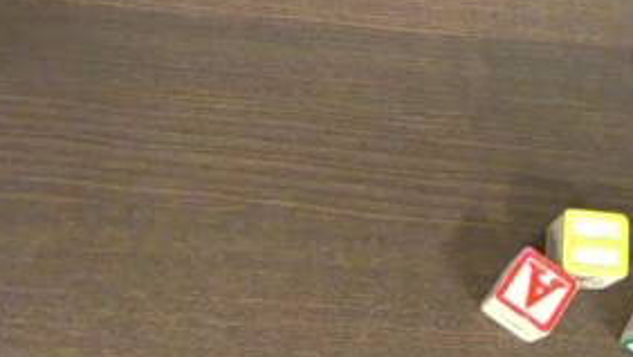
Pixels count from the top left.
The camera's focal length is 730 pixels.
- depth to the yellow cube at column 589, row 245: 322 millimetres.
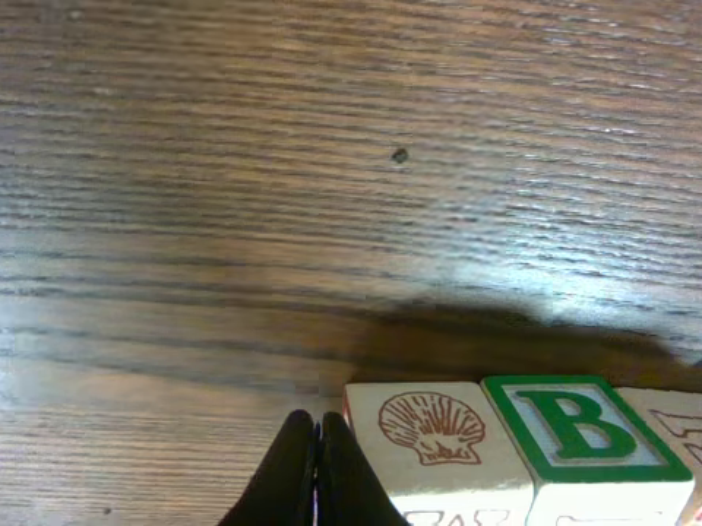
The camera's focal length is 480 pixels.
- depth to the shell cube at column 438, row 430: 97 millimetres.
